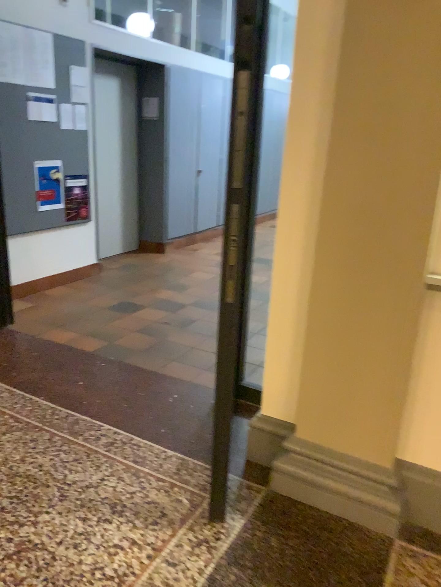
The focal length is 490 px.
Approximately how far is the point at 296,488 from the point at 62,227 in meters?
3.45

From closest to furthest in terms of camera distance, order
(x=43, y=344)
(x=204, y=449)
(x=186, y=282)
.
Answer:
(x=204, y=449) < (x=43, y=344) < (x=186, y=282)

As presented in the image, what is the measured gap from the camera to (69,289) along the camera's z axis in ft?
14.7

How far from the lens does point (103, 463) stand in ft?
7.03

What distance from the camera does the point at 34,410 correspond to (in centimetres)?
252

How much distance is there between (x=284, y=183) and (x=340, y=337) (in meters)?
0.63

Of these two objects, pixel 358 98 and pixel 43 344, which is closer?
pixel 358 98

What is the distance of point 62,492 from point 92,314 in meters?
2.05

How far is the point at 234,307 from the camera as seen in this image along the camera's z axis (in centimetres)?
254

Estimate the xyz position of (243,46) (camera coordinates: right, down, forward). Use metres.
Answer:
(0.07, -0.70, 1.42)

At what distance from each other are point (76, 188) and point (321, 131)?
3397 mm

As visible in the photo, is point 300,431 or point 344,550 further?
point 300,431

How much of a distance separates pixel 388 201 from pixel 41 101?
3.43 m

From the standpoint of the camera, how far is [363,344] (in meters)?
1.81

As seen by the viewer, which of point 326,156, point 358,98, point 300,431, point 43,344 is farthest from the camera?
point 43,344

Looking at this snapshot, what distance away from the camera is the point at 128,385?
2.81 metres

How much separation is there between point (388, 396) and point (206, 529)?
0.84m

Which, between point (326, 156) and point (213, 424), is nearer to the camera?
point (326, 156)

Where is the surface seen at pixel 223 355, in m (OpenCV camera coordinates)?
(0.02, 0.37, 2.66)

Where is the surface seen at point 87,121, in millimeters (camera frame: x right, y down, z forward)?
(-1234, -1547, 4555)

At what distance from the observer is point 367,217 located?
169cm

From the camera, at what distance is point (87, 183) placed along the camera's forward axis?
4.75 metres

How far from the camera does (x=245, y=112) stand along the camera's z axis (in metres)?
1.65
